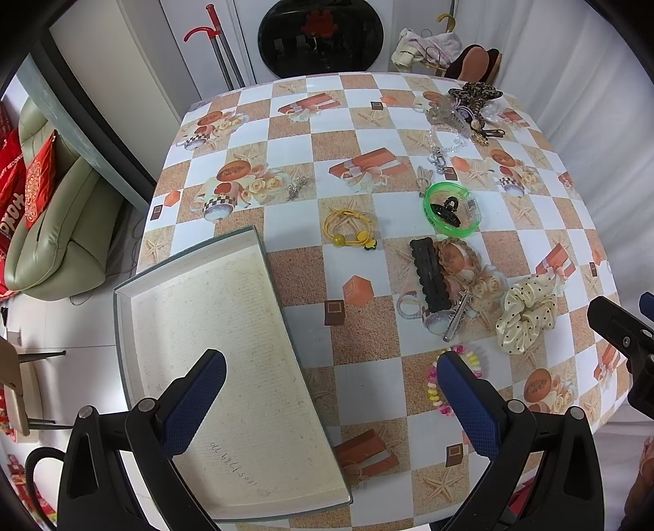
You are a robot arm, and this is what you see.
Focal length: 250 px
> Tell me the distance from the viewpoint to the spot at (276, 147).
0.329 metres, roughly.
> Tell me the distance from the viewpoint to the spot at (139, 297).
0.263 metres, roughly.
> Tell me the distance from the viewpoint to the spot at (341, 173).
0.307 metres, roughly.
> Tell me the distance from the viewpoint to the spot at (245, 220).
0.293 metres, roughly.
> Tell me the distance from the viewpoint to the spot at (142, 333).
0.248 metres, roughly.
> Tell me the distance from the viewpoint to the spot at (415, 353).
0.235 metres, roughly.
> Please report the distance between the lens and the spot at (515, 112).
Close to 0.360 metres.
